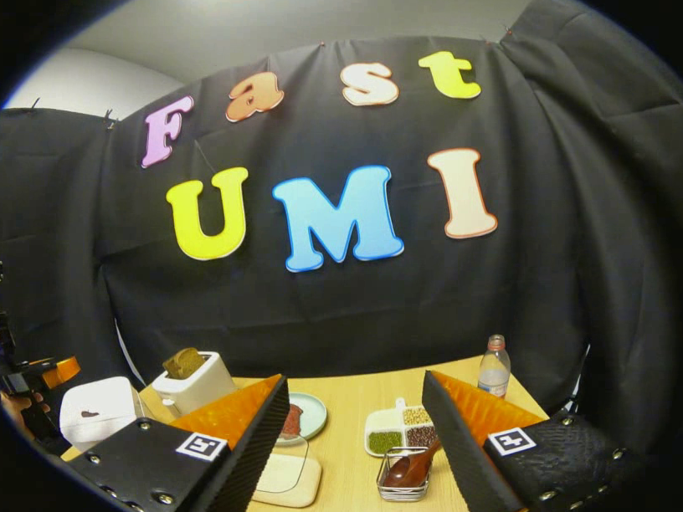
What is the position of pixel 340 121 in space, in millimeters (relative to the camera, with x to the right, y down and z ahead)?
(-7, -479, 750)

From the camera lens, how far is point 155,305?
2.639 ft

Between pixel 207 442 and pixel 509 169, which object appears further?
pixel 509 169

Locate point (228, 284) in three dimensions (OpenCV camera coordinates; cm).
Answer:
(-36.0, 9.9, 80.2)

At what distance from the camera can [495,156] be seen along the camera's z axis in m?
0.697

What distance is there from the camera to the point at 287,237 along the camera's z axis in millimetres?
779

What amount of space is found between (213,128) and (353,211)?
0.614 meters

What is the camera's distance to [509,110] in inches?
26.14

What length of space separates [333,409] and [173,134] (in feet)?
3.696

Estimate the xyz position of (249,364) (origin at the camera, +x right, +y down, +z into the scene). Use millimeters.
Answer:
(-323, 420, 821)

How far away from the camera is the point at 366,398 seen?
1.878ft

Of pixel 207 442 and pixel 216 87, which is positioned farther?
pixel 216 87

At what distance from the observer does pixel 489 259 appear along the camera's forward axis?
0.716 m

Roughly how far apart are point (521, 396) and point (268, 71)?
1.370 meters

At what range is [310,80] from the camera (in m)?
0.754

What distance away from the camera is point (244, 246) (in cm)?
79.1

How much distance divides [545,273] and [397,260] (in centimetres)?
47.0

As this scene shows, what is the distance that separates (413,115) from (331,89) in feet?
0.957

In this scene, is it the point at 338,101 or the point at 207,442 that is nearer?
the point at 207,442

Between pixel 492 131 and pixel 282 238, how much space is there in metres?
0.783

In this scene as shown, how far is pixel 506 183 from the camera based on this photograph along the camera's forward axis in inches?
27.37
